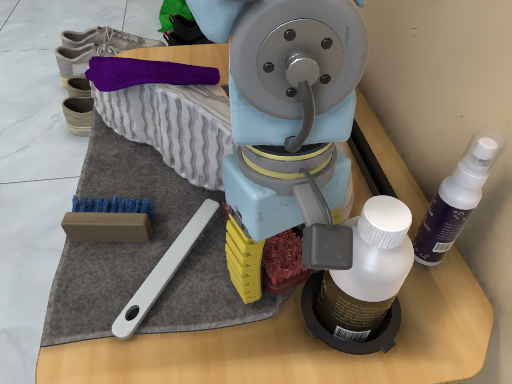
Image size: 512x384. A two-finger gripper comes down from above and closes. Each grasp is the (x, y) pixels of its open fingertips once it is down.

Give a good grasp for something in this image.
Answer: [[155, 259], [190, 277]]

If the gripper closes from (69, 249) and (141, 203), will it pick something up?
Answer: Yes

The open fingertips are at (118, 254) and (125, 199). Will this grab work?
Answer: Yes

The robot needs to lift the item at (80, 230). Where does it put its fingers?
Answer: [[109, 197], [117, 257]]

